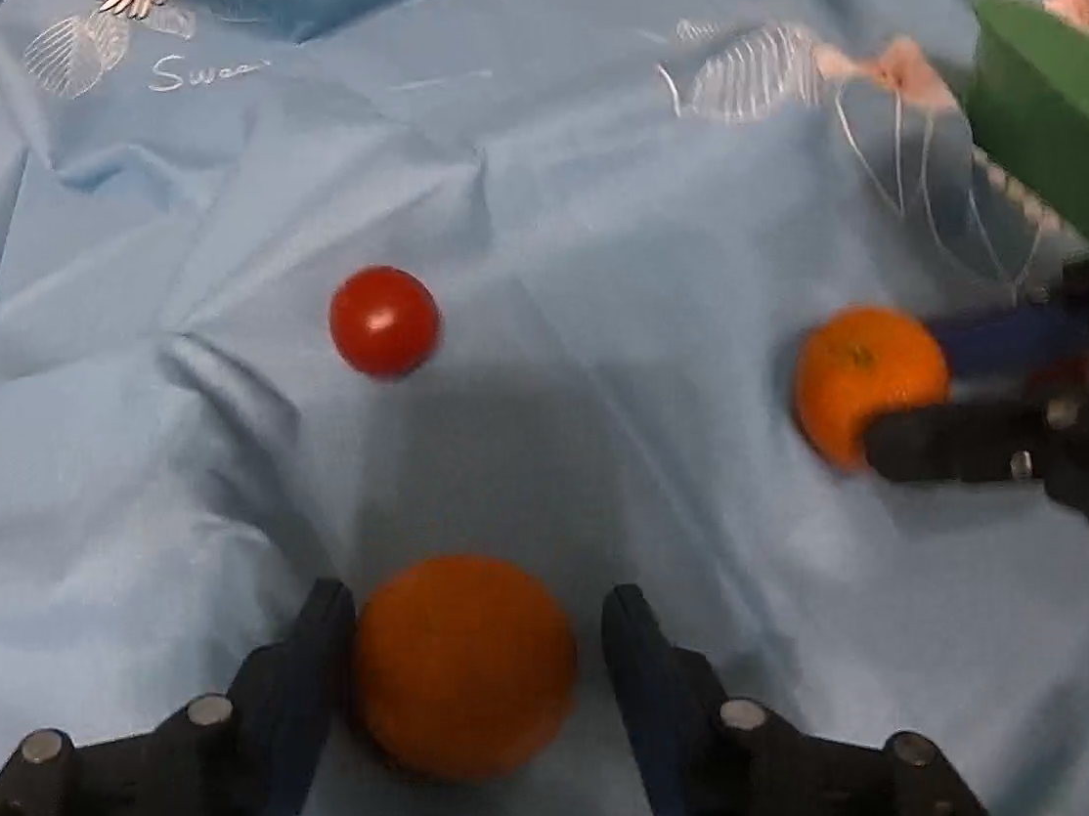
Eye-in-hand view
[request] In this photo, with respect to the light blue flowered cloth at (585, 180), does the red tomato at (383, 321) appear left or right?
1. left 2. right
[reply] 1
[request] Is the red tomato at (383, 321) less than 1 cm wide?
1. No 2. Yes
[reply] 1
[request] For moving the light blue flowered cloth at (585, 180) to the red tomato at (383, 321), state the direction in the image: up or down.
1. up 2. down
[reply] 2
